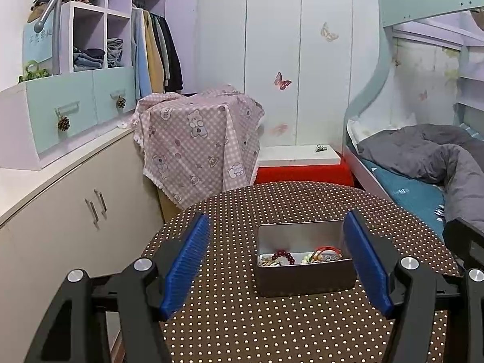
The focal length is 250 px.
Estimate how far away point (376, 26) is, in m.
1.601
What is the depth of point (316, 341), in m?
0.235
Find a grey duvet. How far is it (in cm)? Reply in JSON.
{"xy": [475, 174], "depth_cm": 81.5}
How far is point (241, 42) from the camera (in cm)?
162.5
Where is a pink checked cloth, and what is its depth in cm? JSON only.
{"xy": [199, 143], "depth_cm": 110.9}
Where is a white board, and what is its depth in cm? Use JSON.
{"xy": [273, 9], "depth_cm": 155.3}
